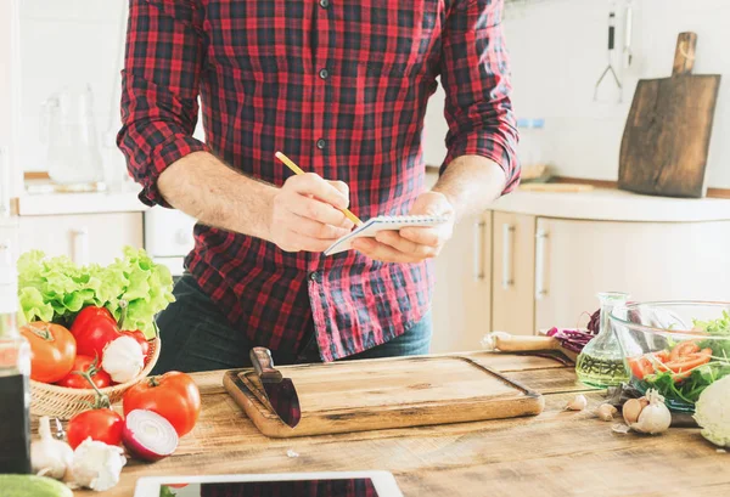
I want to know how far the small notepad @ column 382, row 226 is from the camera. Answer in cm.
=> 197.6 cm.
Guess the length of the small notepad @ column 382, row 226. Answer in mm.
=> 170 mm.
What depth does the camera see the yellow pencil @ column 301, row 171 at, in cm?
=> 212.7 cm.
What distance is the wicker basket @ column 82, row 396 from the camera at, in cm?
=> 192.0 cm.
